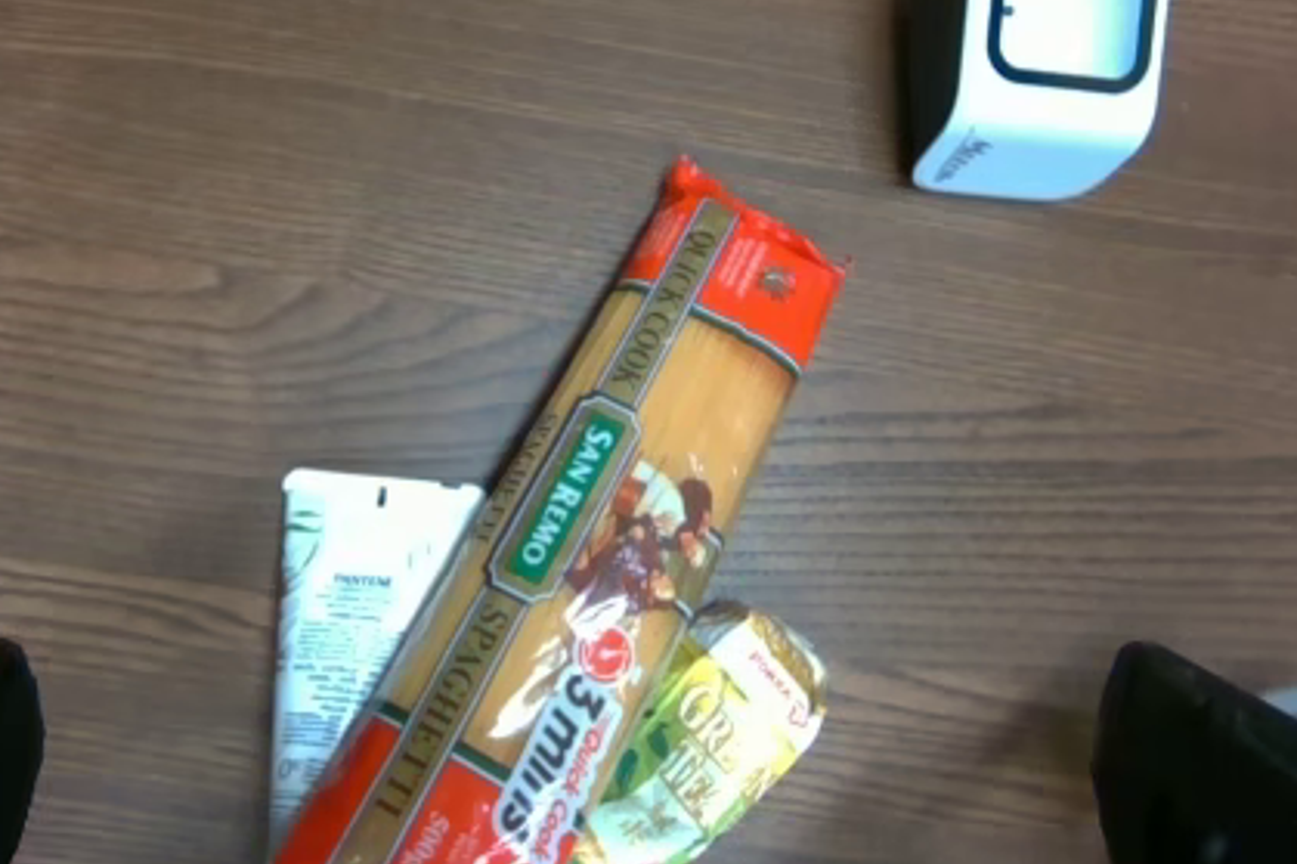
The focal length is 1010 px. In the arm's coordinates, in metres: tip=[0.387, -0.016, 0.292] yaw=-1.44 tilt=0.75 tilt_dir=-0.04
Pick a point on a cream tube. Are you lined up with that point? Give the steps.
Cream tube: pixel (373, 524)
Going straight down, the gripper lands at: (428, 649)
Error right in the image ~ -0.020 m
Error up in the image ~ 0.043 m
Image right, in the arm's axes = (cos(yaw), sin(yaw)) = (cos(-1.44), sin(-1.44)) = (0.130, -0.991)
Image up, in the arm's axes = (-sin(yaw), cos(yaw)) = (0.991, 0.130)
Move = error right * image right + error up * image up = -0.020 * (0.130, -0.991) + 0.043 * (0.991, 0.130) = (0.040, 0.025) m
Goal = tip + move = (0.387, -0.016) + (0.040, 0.025) = (0.427, 0.009) m
Length of the move = sqrt(0.040**2 + 0.025**2) = 0.047 m
Lined up (within 0.02 m)? 0.047 >= 0.02, so no
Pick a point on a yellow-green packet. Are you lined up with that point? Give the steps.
Yellow-green packet: pixel (728, 726)
Going straight down, the gripper lands at: (428, 649)
Error right in the image ~ 0.104 m
Error up in the image ~ -0.025 m
Image right, in the arm's axes = (cos(yaw), sin(yaw)) = (cos(-1.44), sin(-1.44)) = (0.130, -0.991)
Image up, in the arm's axes = (-sin(yaw), cos(yaw)) = (0.991, 0.130)
Move = error right * image right + error up * image up = 0.104 * (0.130, -0.991) + (-0.025) * (0.991, 0.130) = (-0.011, -0.106) m
Goal = tip + move = (0.387, -0.016) + (-0.011, -0.106) = (0.376, -0.122) m
Length of the move = sqrt((-0.011)**2 + (-0.106)**2) = 0.107 m
Lined up (within 0.02 m)? 0.107 >= 0.02, so no
